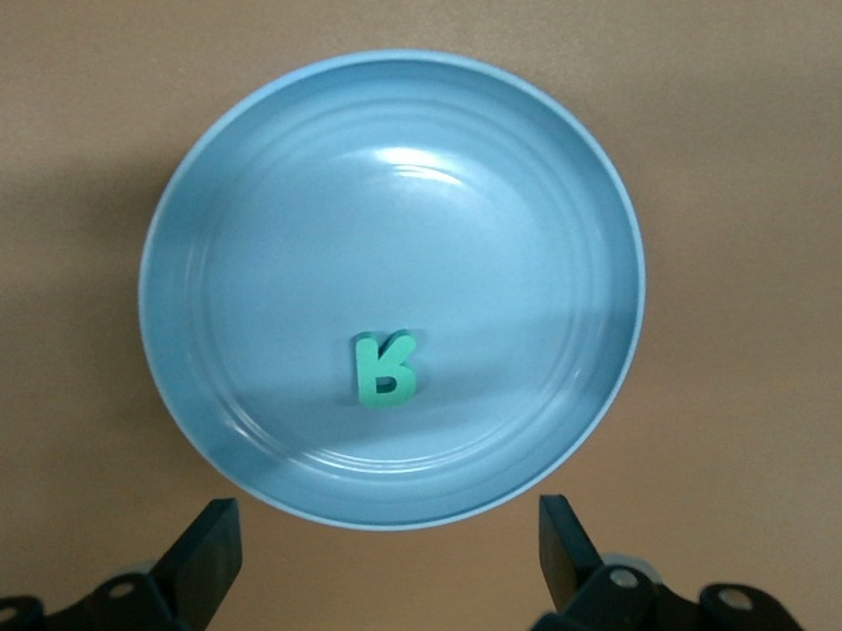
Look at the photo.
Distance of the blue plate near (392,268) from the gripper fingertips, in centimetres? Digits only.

9.3

